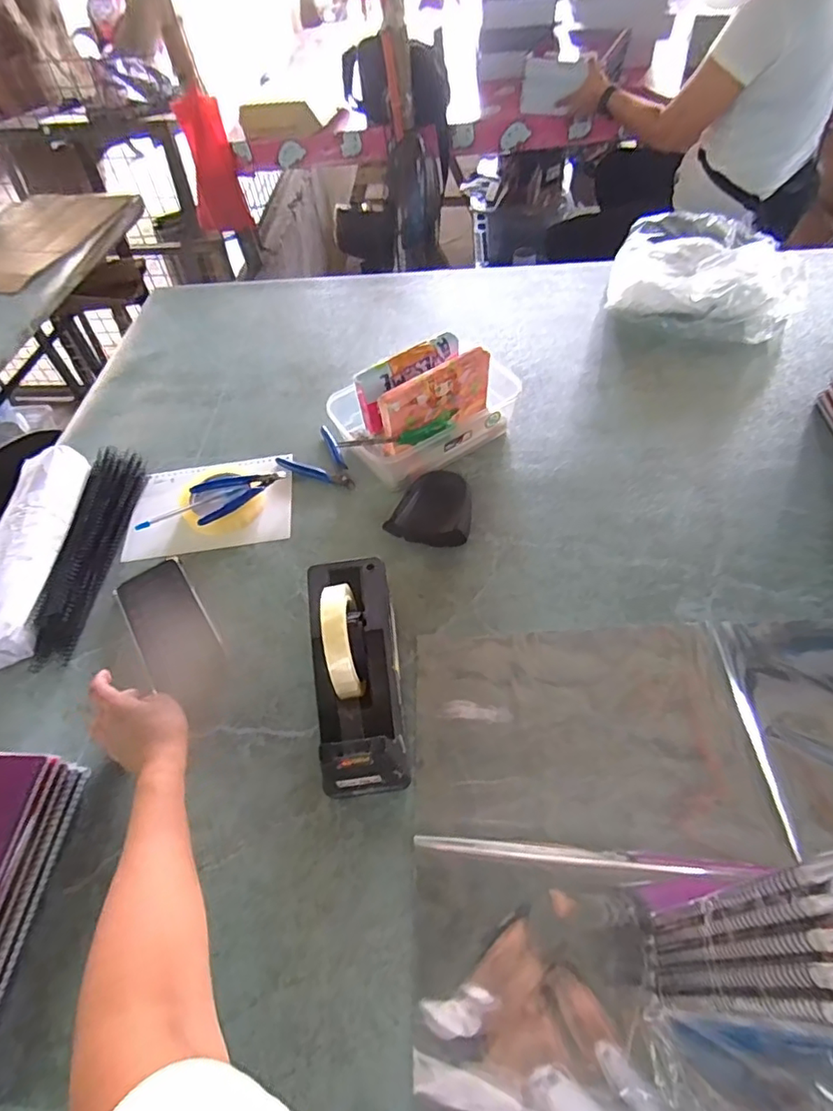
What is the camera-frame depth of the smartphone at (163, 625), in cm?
60.6
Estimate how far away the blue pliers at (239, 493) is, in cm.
72.2
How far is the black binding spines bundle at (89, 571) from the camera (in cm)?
70.9
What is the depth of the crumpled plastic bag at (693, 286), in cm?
87.4
